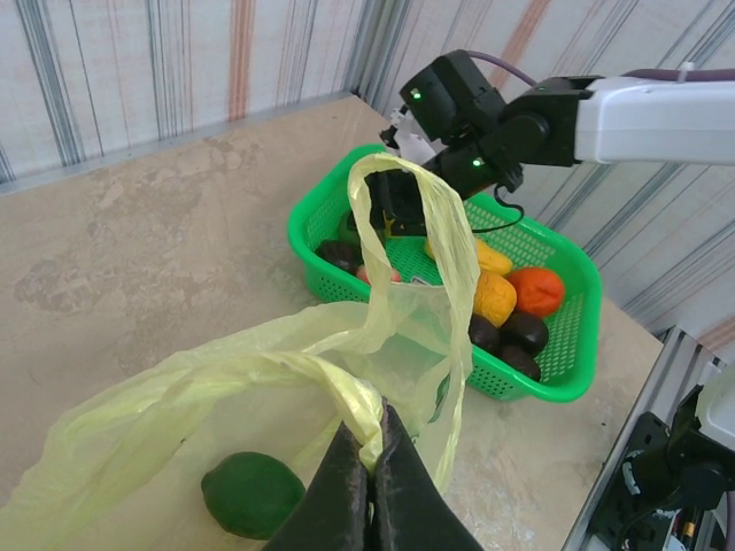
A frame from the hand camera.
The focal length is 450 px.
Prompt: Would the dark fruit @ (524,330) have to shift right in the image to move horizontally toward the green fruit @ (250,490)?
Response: no

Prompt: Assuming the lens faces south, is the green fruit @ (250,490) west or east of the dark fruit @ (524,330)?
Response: east

